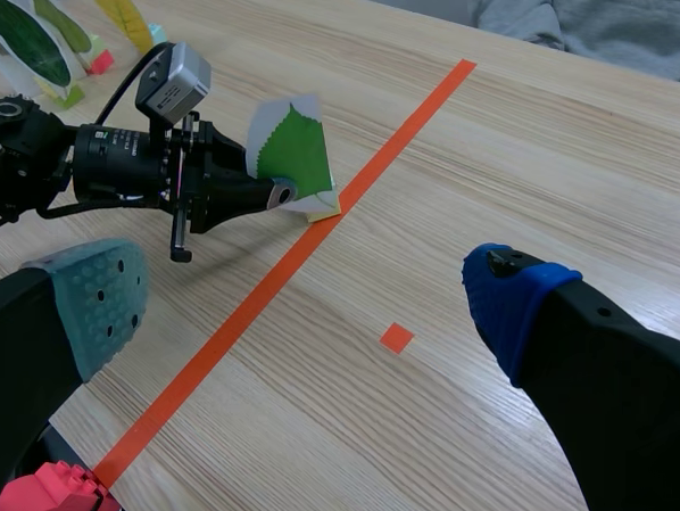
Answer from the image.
Find the depth of the point at x=42, y=332.

around 9 cm

Find the depth of the point at x=56, y=241.

around 45 cm

Find the depth of the point at x=484, y=189.

around 41 cm

Find the depth of the point at x=191, y=264.

around 41 cm

Find the depth of the point at x=408, y=216.

around 40 cm

Find the depth of the point at x=17, y=125.

around 28 cm

how far away is the point at x=324, y=116 from the camera in this shot

around 49 cm

